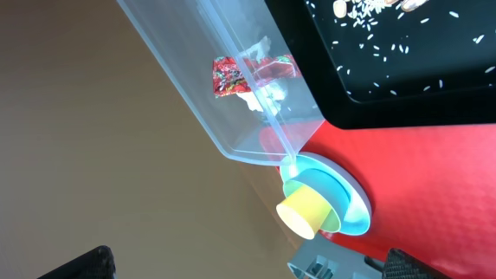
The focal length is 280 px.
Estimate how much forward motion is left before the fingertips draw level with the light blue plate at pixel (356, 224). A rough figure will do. 31 centimeters
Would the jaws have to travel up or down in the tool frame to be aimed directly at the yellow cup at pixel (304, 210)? down
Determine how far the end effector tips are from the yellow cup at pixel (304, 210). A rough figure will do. 35 centimeters
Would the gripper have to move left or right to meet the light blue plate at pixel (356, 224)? right
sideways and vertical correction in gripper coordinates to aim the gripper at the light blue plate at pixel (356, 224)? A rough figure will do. right: 18 centimeters and down: 23 centimeters
